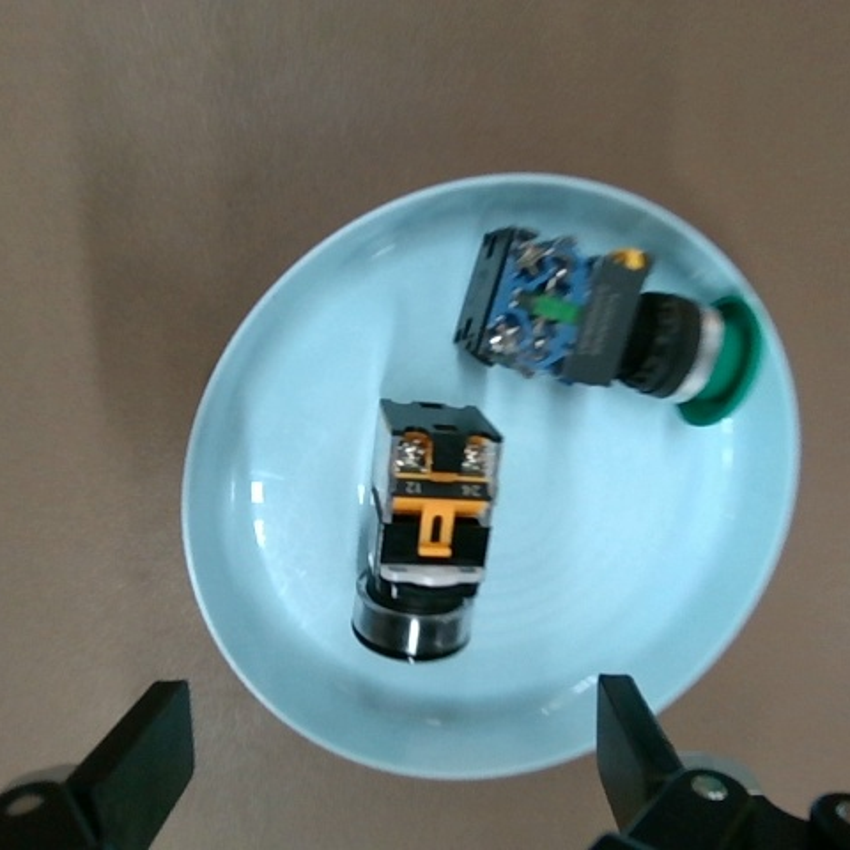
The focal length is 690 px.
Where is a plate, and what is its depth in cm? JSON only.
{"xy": [232, 532], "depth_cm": 19.8}
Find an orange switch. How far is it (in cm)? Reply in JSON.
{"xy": [432, 526], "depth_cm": 17.5}
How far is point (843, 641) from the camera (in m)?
0.269
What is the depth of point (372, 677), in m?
0.226
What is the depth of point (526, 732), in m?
0.236
